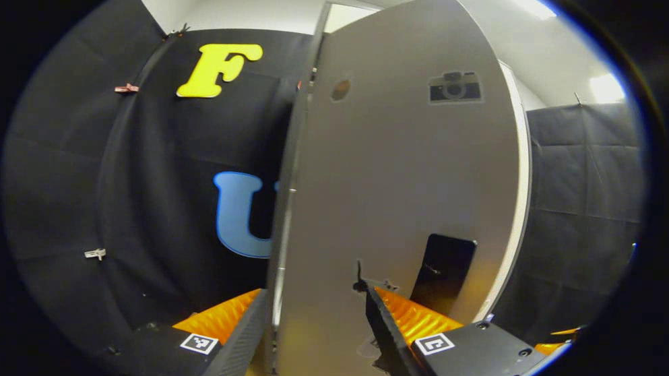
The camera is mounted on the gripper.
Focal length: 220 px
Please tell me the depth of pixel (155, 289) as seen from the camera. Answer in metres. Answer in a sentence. The camera is 0.514 metres from pixel (155, 289).
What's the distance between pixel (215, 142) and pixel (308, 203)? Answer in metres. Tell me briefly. Approximately 0.550 metres.
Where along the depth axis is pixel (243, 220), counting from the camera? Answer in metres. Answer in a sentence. I'd say 0.652 metres.
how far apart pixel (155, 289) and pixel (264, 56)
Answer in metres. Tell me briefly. Just about 1.143 metres.
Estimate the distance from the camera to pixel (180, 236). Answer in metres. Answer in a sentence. Pixel (180, 236) sits about 0.576 metres away.
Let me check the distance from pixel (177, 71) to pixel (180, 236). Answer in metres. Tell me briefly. Roughly 0.741 metres.
